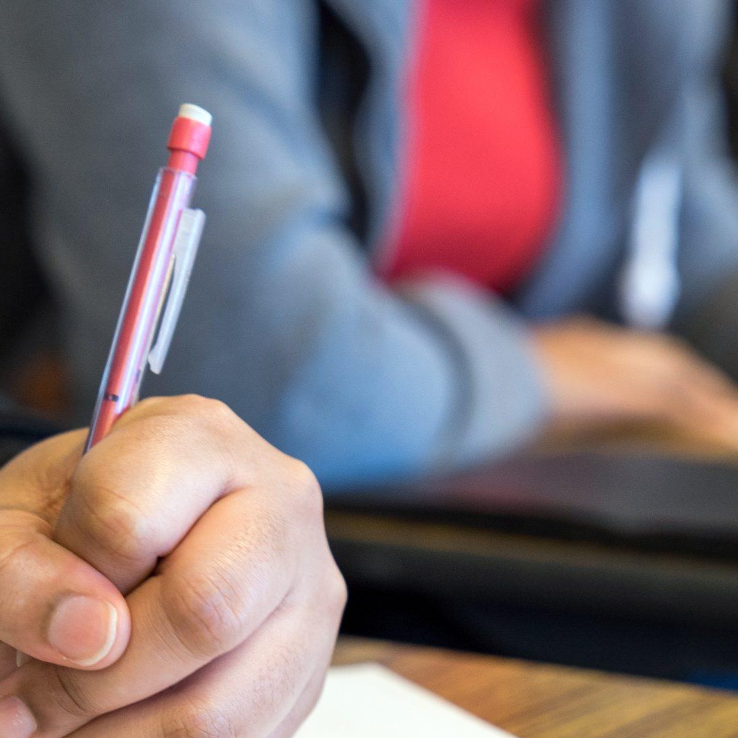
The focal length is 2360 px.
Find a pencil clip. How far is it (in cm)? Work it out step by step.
Location: (176, 285)
Opposite edges: (154, 373), (196, 210)
Size in the image = √((196 − 154)² + (373 − 210)²) = 168 px
Physical size ≈ 3.8 cm
Depth = focal length × physical size ÷ size in the image = 2360 × 3.8 ÷ 168 = 53.4 cm
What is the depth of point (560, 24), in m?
1.038
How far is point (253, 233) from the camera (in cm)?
79.8
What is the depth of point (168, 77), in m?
0.791
